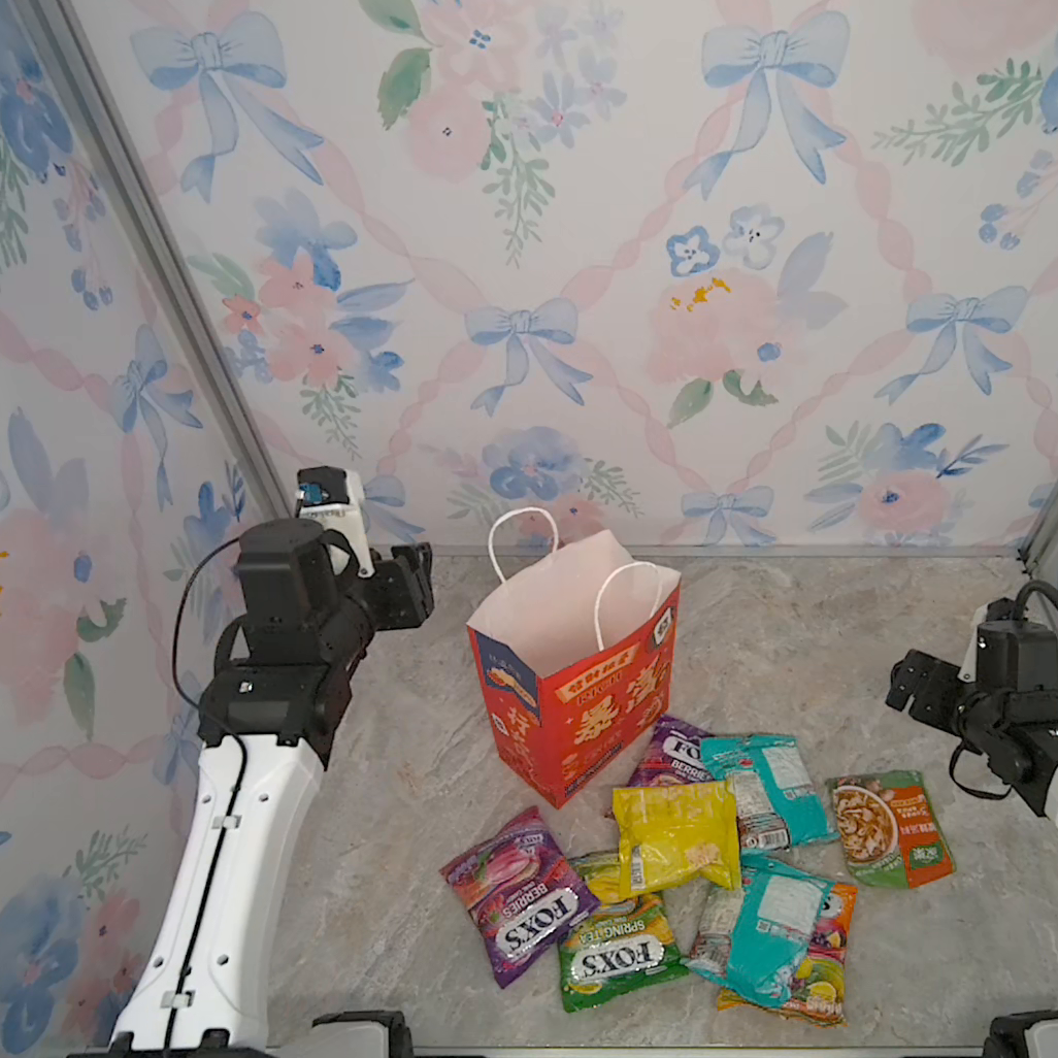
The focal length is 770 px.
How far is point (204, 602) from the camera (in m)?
1.011
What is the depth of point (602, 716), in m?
0.863
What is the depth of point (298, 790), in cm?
48.7
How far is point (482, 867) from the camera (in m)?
0.876
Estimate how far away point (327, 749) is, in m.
0.524
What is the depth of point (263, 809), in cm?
46.3
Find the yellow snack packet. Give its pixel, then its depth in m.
(668, 834), 0.876 m
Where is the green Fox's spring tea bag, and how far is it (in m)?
(623, 947), 0.823 m
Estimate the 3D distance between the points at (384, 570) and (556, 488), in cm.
56.7
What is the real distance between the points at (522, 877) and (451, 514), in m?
0.604
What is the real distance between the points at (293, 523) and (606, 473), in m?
0.656
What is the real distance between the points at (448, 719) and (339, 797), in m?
0.167
